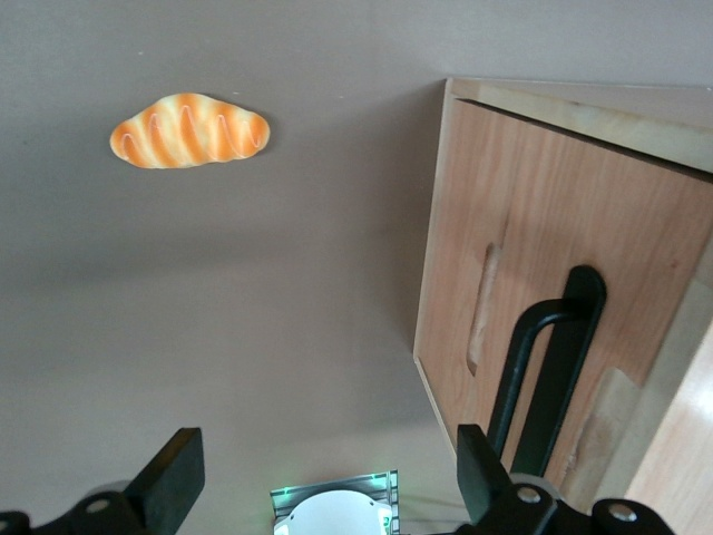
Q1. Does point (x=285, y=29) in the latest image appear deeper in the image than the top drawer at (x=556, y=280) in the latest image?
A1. Yes

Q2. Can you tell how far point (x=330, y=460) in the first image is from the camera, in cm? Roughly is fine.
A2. That's 64 cm.

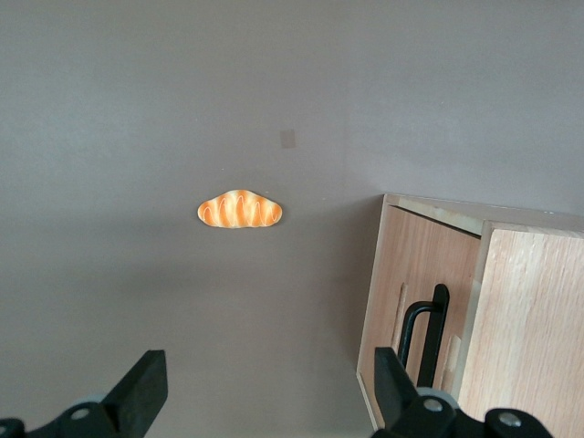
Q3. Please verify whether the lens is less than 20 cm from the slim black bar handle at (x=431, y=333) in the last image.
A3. No

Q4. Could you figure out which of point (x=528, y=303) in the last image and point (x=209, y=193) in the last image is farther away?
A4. The farther one is point (x=209, y=193) in the last image.

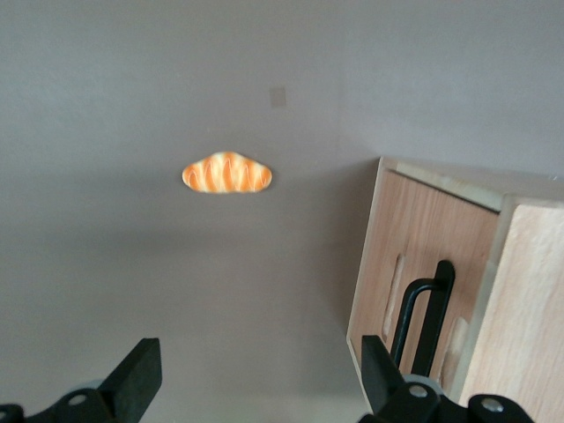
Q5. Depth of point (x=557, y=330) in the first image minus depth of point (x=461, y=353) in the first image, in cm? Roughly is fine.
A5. Close to -15 cm.

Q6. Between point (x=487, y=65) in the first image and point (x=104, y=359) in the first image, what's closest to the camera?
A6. Point (x=487, y=65) in the first image, by the look of it.

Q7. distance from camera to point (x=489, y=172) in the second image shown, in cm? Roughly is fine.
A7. Its depth is about 60 cm.

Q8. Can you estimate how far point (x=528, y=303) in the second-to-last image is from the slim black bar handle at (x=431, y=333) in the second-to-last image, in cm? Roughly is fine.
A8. Looks like 11 cm.

